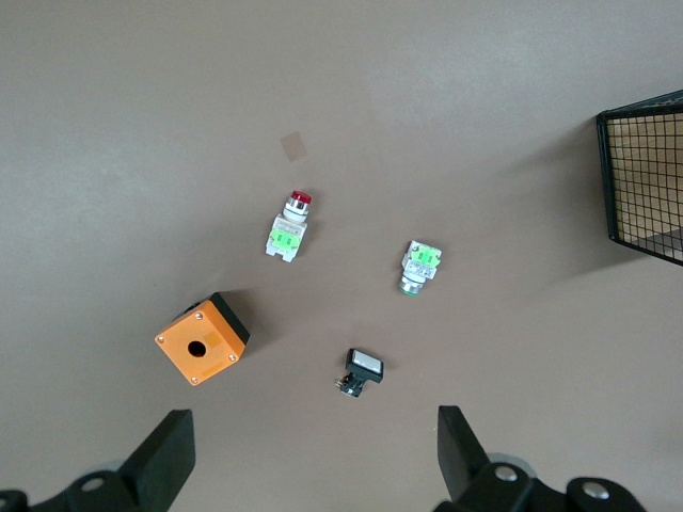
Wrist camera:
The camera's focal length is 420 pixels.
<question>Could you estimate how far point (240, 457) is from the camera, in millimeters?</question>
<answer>The depth is 607 mm.</answer>
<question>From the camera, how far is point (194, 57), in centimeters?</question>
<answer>45.6 cm from the camera.</answer>
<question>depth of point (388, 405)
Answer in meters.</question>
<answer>It's roughly 0.581 m from the lens.</answer>
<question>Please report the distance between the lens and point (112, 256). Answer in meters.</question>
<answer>Approximately 0.521 m.</answer>
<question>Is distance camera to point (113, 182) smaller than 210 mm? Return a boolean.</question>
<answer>false</answer>
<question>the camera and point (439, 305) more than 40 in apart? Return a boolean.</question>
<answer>false</answer>
